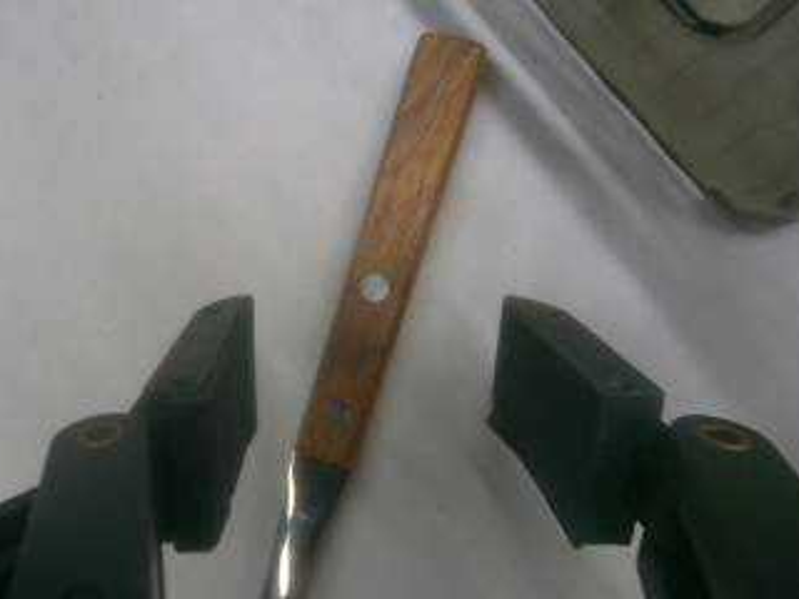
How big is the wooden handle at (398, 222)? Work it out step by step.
Physical span ≈ 9.7 cm
Opposite edges: (326, 460), (456, 35)
Apparent span = √((456 − 326)² + (460 − 35)²) = 444 px
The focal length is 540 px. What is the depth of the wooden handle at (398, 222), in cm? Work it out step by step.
Distance = focal length × physical span ÷ apparent span = 540 × 9.7 ÷ 444 = 11.8 cm
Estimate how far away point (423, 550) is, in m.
0.118
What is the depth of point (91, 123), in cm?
14.1
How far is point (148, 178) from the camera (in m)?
0.137
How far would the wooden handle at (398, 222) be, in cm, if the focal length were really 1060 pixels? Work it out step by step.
Distance = focal length × physical span ÷ apparent span = 1060 × 9.7 ÷ 444 = 23.2 cm
